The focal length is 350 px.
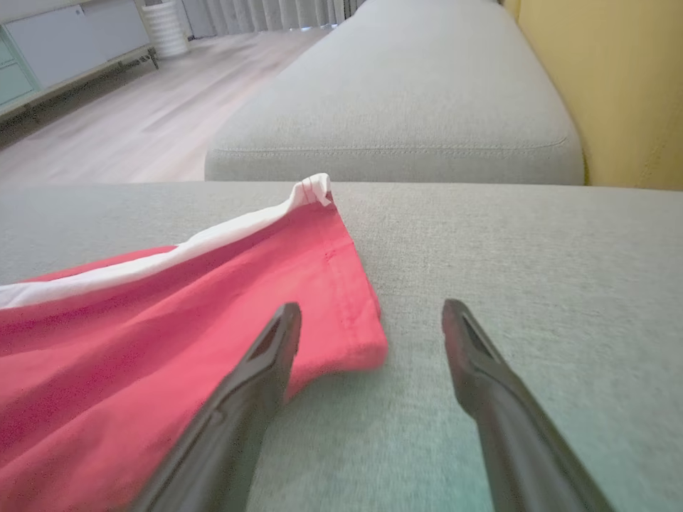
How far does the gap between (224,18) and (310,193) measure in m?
4.088

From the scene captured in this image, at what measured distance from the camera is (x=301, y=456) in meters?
0.140

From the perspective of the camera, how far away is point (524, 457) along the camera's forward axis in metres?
0.058

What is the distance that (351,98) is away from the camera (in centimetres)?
54.2

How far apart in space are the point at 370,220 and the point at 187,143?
4.894 feet

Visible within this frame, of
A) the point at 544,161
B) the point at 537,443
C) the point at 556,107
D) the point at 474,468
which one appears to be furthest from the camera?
the point at 556,107

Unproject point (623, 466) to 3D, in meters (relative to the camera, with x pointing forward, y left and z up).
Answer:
(0.116, -0.107, -0.079)

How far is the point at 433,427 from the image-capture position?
0.139 metres

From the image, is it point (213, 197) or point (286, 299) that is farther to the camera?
point (213, 197)

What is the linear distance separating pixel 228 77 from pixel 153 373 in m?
2.480

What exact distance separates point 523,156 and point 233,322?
1.349ft

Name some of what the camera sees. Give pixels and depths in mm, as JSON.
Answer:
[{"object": "garment", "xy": [124, 355], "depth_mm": 164}]

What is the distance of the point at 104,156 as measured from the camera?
1.550 metres

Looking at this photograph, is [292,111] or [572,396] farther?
[292,111]

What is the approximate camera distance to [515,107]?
0.478 m

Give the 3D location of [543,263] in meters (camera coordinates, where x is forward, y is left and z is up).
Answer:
(0.204, -0.123, -0.004)

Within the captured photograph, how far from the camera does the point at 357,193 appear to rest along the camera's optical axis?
12.47 inches

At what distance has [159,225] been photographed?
0.310m
